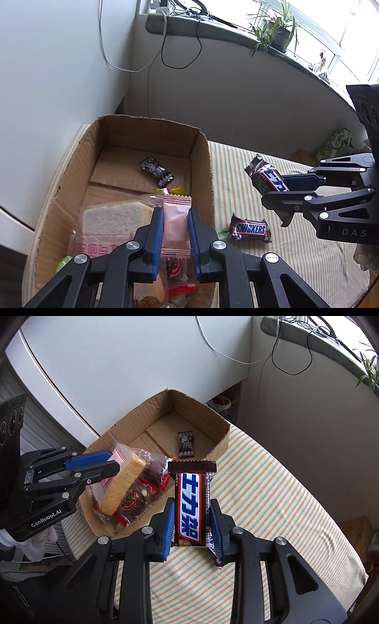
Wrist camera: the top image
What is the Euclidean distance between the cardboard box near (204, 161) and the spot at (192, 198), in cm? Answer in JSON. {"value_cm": 5.4}
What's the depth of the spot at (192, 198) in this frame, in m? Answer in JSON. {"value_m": 0.235}
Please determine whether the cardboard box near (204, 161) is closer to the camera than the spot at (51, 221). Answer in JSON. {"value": false}
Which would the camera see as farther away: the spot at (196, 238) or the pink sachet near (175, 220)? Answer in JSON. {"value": "pink sachet near (175, 220)"}
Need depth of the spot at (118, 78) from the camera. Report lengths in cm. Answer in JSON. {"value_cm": 48.0}
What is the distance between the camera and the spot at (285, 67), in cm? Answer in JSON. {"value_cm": 54.4}
